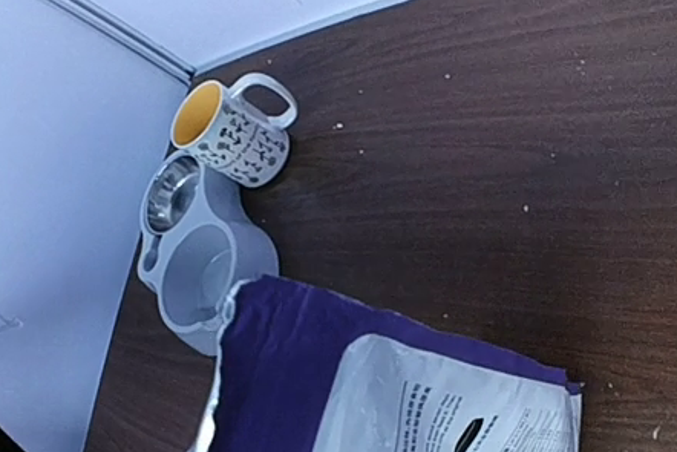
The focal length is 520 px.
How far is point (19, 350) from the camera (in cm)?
72.2
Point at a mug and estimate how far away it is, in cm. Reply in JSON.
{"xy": [244, 143], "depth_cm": 56.8}
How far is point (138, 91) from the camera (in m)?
0.86
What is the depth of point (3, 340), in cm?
70.5
